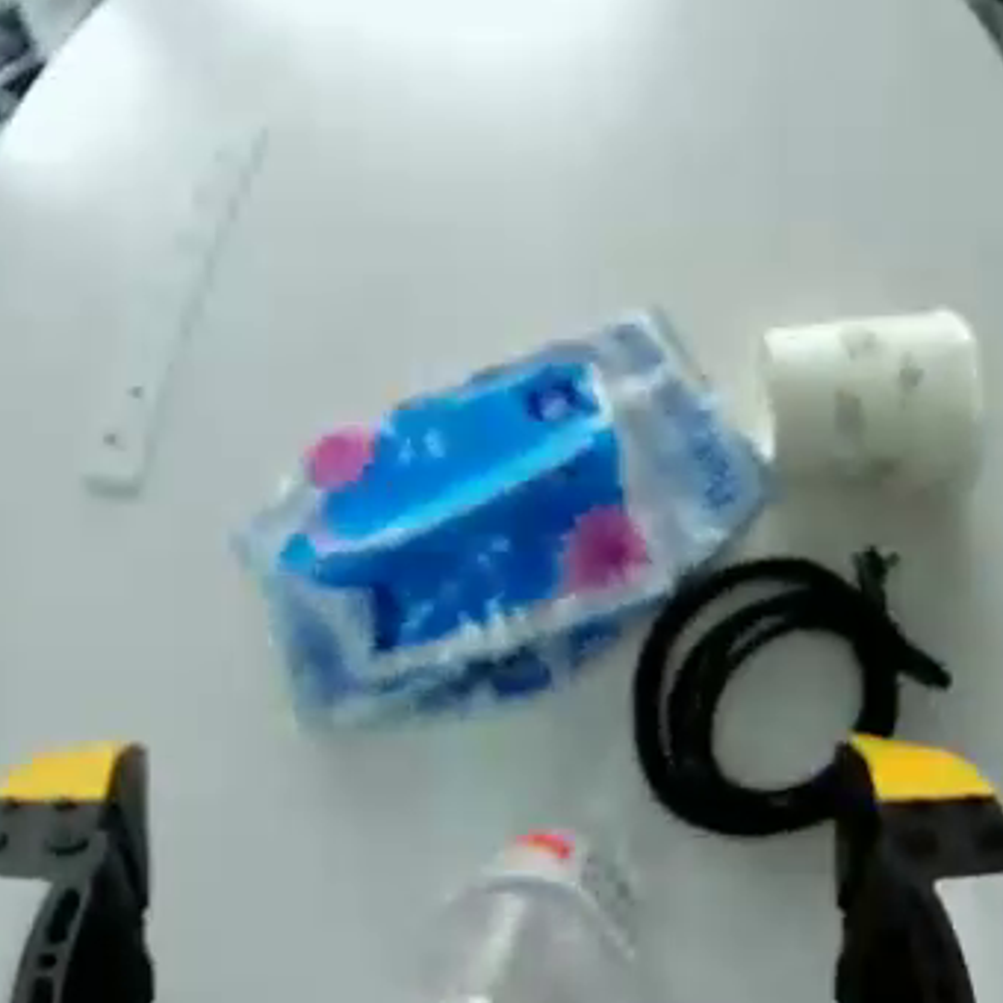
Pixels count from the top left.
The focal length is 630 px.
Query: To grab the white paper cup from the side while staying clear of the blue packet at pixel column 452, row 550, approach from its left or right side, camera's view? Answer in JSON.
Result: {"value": "right"}
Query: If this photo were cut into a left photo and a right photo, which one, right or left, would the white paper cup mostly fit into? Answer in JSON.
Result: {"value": "right"}
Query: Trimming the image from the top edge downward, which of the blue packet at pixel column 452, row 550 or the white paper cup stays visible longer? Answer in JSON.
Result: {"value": "the blue packet"}
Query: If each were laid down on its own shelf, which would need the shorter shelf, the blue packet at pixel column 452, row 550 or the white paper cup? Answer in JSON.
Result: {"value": "the white paper cup"}
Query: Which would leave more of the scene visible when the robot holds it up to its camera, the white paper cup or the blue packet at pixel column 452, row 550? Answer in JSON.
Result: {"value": "the white paper cup"}
